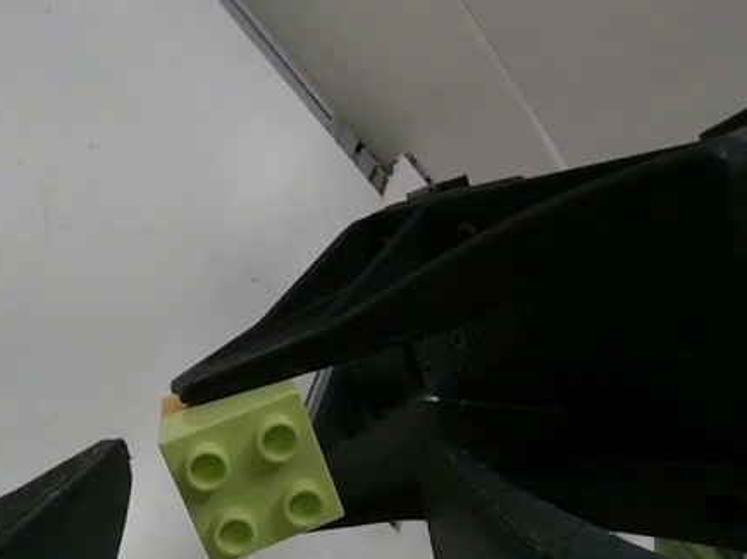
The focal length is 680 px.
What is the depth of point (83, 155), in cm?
43.3
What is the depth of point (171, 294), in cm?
45.1
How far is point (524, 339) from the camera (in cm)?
17.3
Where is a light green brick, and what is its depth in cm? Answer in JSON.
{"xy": [245, 458], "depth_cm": 14.2}
